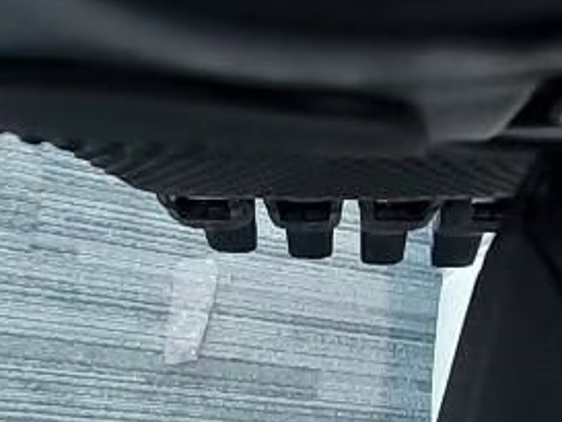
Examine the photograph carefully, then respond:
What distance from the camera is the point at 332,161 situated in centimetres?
6.8

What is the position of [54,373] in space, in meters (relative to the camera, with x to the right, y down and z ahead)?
(-0.204, 0.149, 0.570)

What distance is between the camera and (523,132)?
0.06 m

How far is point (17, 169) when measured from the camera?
0.63 m

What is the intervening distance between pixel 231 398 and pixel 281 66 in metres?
0.57

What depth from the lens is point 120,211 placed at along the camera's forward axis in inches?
24.81

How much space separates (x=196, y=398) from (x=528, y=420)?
56.6 cm

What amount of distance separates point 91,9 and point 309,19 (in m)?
0.02

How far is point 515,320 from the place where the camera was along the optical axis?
0.05 meters

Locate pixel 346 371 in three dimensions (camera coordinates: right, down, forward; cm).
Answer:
(6.6, 16.5, 61.4)

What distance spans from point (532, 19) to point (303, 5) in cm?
1.7

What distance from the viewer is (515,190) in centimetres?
6.3

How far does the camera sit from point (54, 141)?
0.227 ft

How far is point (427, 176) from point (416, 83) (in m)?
0.02

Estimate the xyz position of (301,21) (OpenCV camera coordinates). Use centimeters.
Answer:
(0.2, -1.4, 4.8)

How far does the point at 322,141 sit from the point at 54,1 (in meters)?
0.02

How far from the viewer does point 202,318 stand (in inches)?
23.95

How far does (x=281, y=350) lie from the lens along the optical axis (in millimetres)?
610
